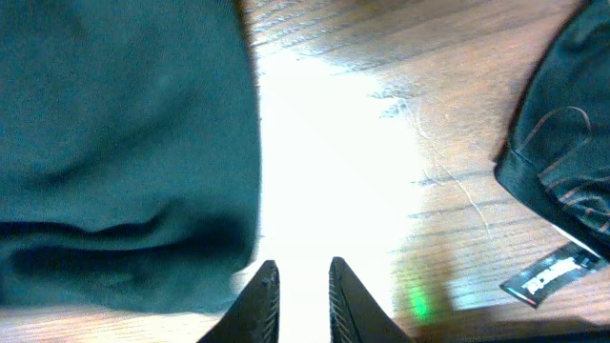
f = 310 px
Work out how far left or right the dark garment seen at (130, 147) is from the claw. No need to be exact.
left: 4 in
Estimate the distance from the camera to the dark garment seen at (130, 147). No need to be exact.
about 7 in
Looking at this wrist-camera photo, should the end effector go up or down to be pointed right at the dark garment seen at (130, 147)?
up
